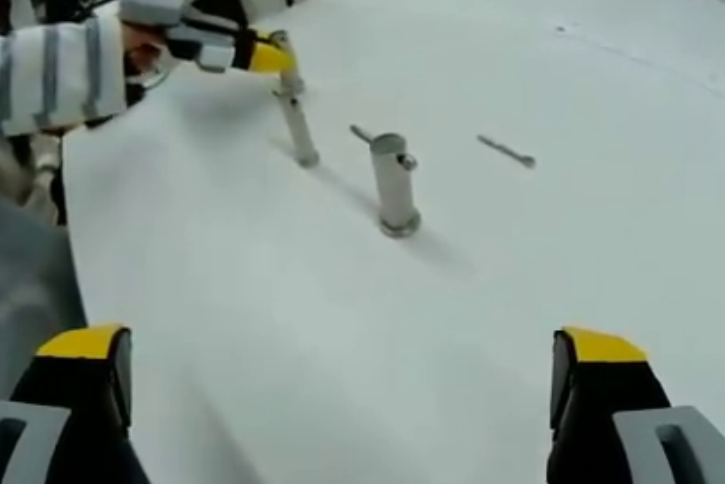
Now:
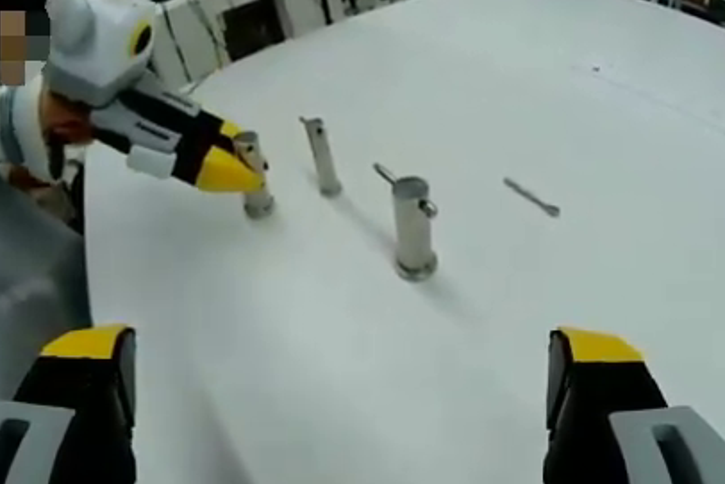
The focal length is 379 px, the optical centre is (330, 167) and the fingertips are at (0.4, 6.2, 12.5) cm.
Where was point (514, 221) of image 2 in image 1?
[490, 173]
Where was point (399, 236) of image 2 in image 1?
[380, 196]
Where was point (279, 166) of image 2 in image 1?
[256, 142]
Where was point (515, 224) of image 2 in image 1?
[491, 176]
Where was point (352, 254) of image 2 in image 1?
[333, 219]
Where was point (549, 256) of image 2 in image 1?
[526, 207]
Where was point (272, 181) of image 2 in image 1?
[249, 157]
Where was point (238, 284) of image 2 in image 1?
[225, 258]
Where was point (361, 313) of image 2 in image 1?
[350, 274]
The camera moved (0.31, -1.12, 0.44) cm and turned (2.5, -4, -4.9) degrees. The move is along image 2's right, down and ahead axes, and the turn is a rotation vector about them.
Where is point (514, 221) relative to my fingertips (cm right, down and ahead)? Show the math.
Same point in image 1: (490, 173)
Lens distortion: too large to triangulate
Estimated depth ≈ 23.6 cm
Right of the camera ≈ 12.5 cm
Down from the camera ≈ 3.7 cm
From the fingertips = (right, down, depth) - fingertips = (12.5, 3.7, 23.6) - (0.4, 6.2, 12.5) = (12.1, -2.5, 11.1) cm
Between the fingers? no
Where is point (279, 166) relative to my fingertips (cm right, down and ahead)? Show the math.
Same point in image 1: (256, 142)
Lens distortion: too large to triangulate
Estimated depth ≈ 34.5 cm
Right of the camera = (x - centre x) * depth / focal length = (279 - 330) * 34.5 / 379 = -4.6 cm
Down from the camera = (y - centre y) * depth / focal length = (166 - 167) * 34.5 / 379 = -0.1 cm
From the fingertips = (right, down, depth) - fingertips = (-4.6, -0.1, 34.5) - (0.4, 6.2, 12.5) = (-5.0, -6.3, 22.0) cm
Between the fingers? no
